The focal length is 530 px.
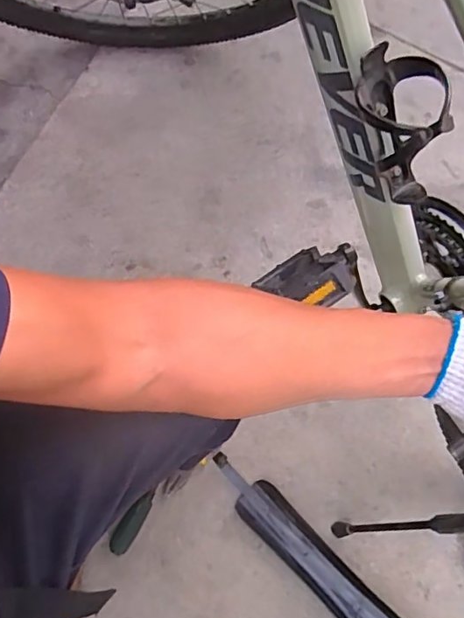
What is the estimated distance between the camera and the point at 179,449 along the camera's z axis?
427 mm

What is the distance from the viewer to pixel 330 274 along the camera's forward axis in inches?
18.79

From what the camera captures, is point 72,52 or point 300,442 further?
point 72,52

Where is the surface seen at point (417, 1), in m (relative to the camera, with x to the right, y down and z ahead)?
(0.389, -0.645, 1.151)

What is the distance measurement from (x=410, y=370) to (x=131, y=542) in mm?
618

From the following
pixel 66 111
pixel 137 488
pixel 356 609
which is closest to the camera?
pixel 137 488

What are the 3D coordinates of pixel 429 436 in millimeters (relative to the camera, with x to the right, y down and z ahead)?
(344, 223, 911)

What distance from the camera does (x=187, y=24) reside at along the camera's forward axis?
1.047 meters

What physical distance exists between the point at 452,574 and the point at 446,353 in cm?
64.1

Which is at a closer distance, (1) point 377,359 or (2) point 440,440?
(1) point 377,359

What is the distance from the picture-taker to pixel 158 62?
1089 mm

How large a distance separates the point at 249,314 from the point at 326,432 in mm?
619

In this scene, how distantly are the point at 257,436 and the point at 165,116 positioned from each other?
0.646 meters

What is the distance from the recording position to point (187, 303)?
0.346 m

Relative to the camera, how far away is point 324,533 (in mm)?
853

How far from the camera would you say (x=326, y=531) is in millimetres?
853

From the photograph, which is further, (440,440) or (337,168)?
(337,168)

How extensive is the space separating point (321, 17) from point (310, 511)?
0.714 meters

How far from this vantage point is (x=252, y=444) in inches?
34.68

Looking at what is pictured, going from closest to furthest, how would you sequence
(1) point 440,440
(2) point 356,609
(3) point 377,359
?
(3) point 377,359, (2) point 356,609, (1) point 440,440

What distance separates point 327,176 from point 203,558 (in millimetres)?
733

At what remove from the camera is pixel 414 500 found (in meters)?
0.875

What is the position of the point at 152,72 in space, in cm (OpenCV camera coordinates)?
(-15.8, -47.0, 108.1)
